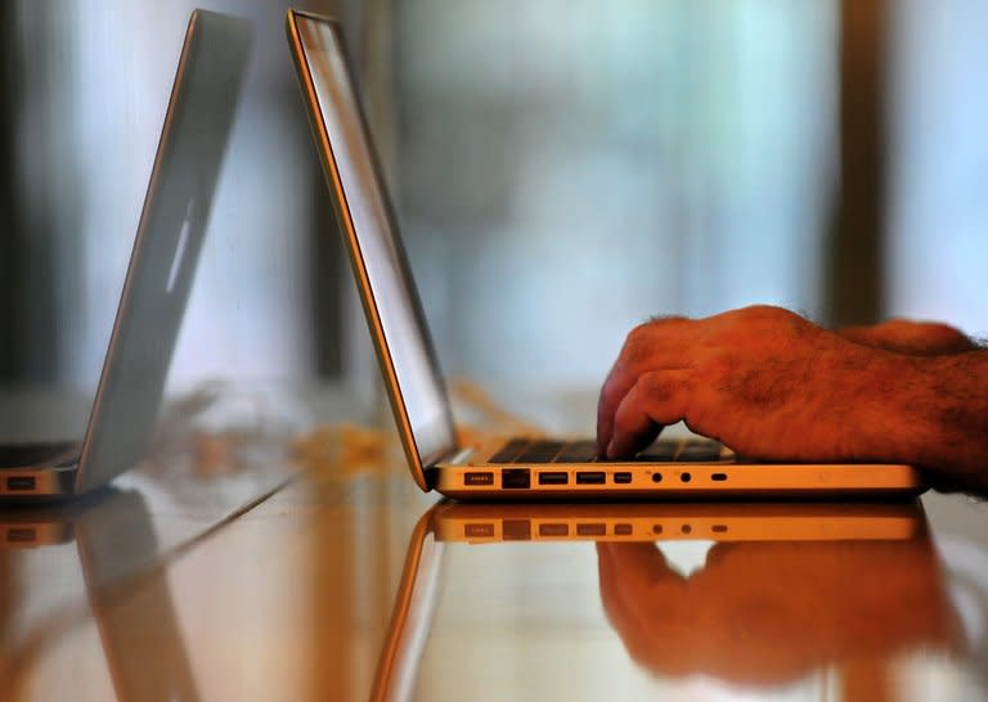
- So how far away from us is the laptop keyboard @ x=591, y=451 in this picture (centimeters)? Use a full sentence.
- The laptop keyboard @ x=591, y=451 has a depth from the camera of 97.6 cm.
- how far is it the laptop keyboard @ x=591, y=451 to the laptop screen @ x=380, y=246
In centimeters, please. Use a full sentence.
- As the crow flies, the laptop keyboard @ x=591, y=451 to the laptop screen @ x=380, y=246 is 15.0 cm.
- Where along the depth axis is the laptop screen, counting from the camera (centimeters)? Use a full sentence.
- The laptop screen appears at a camera distance of 92.5 cm.
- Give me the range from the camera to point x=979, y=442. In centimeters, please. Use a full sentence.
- The photo places point x=979, y=442 at a depth of 82.5 cm.
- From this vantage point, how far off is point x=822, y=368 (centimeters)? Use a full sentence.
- Along the camera's viewing axis, point x=822, y=368 is 86.8 cm out.
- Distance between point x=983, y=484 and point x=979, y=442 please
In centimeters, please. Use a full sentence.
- The straight-line distance between point x=983, y=484 and point x=979, y=442 is 2.1 cm.
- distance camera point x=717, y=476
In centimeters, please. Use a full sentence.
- From the lens, point x=717, y=476 is about 85.1 cm away.
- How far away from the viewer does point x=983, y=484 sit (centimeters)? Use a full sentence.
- The depth at point x=983, y=484 is 83.5 cm.
